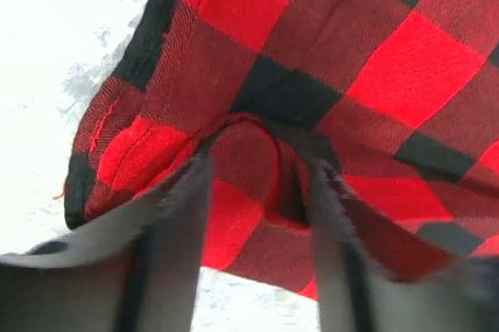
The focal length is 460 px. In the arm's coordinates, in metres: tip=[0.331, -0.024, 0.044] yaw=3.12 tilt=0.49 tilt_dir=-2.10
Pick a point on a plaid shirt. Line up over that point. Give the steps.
Plaid shirt: pixel (412, 9)
Going straight down, the gripper lands at: (247, 137)
Gap right in the picture ≈ 0.060 m
Gap up in the picture ≈ 0.043 m
Picture right, in the arm's axes = (cos(yaw), sin(yaw)) = (cos(3.12), sin(3.12)) = (-1.000, 0.022)
Picture up, in the arm's axes = (-sin(yaw), cos(yaw)) = (-0.022, -1.000)
Move = gap right × picture right + gap up × picture up = 0.060 × (-1.000, 0.022) + 0.043 × (-0.022, -1.000) = (-0.061, -0.042) m
Target = tip + move = (0.331, -0.024) + (-0.061, -0.042) = (0.270, -0.066) m
Length of the move = √((-0.061)² + (-0.042)²) = 0.074 m
Lined up to begin with (within 0.02 m)? 0.074 ≥ 0.02, so no
